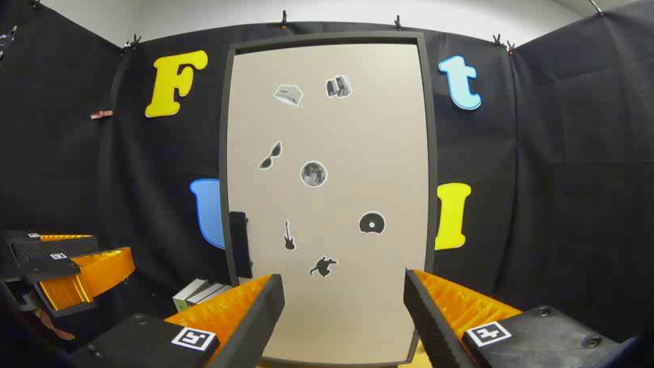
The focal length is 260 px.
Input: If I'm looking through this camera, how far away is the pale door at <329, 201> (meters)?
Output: That's 0.467 meters.
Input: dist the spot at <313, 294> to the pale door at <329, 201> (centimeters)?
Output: approx 23.2 centimeters
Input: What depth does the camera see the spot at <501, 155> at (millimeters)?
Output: I'd say 965 millimeters.
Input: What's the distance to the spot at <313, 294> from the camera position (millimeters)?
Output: Somewhere near 491 millimeters.
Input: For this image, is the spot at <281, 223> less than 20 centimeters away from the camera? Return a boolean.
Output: False
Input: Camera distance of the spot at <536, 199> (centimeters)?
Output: I'd say 85.0 centimeters.
